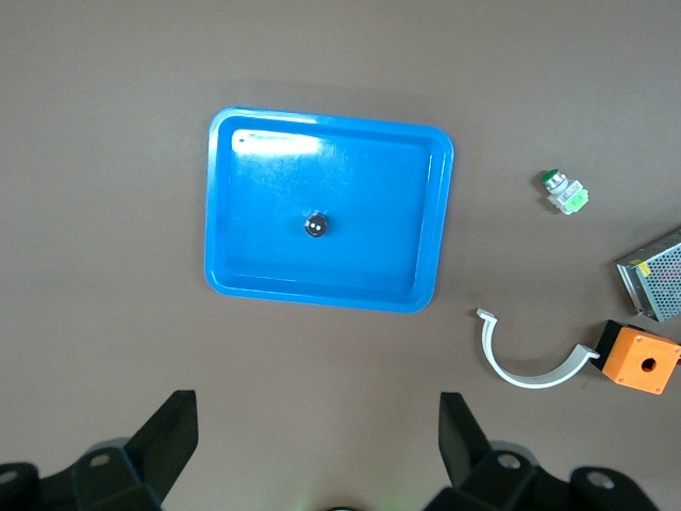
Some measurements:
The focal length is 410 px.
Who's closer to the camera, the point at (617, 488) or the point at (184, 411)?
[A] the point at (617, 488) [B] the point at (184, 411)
A
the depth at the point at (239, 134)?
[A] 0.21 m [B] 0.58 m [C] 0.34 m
B
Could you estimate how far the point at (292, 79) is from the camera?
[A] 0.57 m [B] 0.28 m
A
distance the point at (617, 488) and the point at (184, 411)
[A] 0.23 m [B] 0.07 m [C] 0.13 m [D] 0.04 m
C
